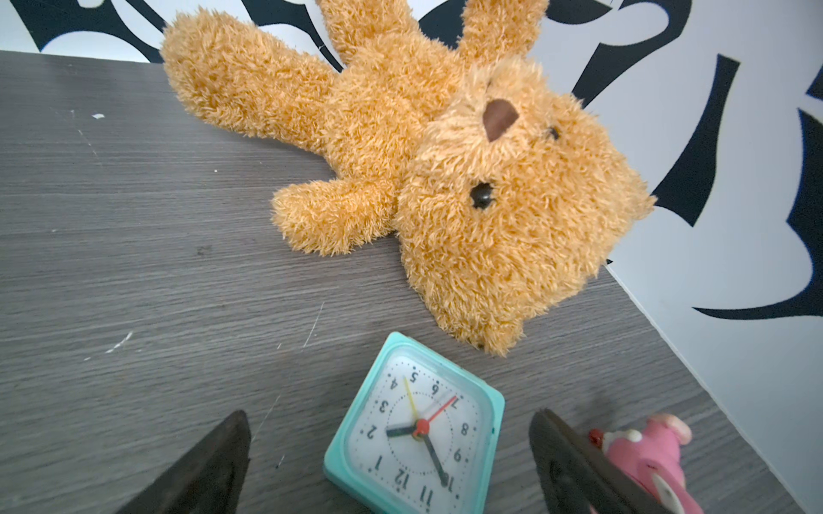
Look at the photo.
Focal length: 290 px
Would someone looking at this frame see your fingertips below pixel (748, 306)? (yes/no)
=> yes
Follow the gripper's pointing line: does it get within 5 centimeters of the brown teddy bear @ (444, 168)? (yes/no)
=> no
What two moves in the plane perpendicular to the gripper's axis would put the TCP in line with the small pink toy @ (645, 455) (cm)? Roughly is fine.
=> 11 centimeters right / 4 centimeters down
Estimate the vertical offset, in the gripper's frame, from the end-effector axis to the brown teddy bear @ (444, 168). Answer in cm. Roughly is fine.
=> 6 centimeters up
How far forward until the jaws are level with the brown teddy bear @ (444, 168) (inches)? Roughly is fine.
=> 3 inches
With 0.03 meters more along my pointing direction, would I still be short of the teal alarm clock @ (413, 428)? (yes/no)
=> no
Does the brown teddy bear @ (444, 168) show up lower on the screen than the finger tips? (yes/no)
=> no
